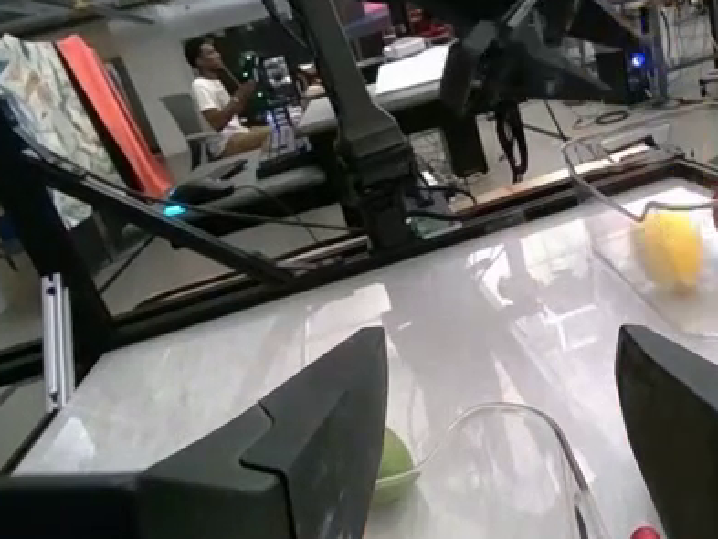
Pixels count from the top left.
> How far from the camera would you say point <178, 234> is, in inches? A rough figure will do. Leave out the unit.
26
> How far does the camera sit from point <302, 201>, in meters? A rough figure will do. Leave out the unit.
0.96
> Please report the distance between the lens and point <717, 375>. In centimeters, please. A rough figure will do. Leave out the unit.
8
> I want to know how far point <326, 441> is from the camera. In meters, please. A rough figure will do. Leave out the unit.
0.07
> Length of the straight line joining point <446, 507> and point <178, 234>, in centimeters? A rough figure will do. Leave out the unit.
44
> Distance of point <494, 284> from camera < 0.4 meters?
No.
